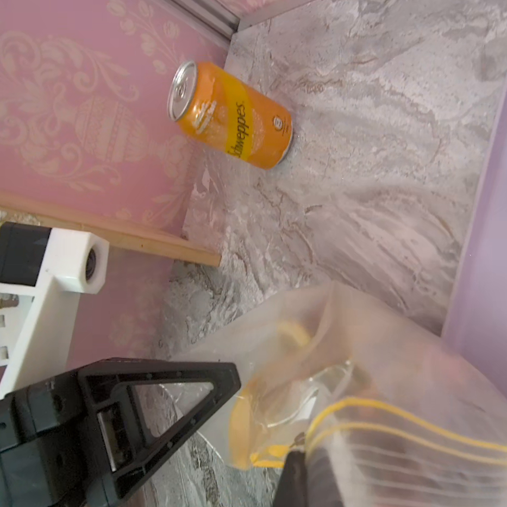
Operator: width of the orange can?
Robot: 6.2 cm
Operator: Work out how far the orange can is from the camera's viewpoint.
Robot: 32.7 cm
